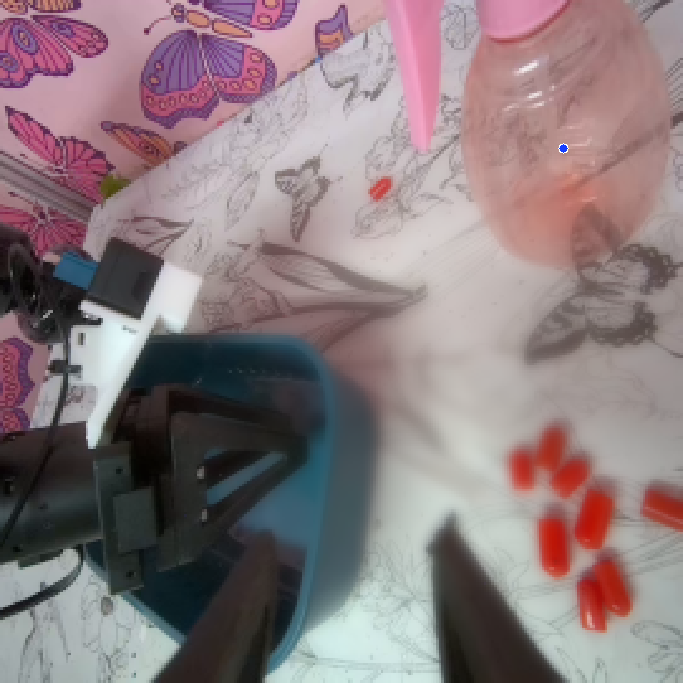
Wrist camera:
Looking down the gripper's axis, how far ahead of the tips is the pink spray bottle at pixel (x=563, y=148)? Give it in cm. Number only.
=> 10.0
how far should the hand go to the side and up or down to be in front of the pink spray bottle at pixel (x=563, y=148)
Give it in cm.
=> 7.8 right, 8.2 up
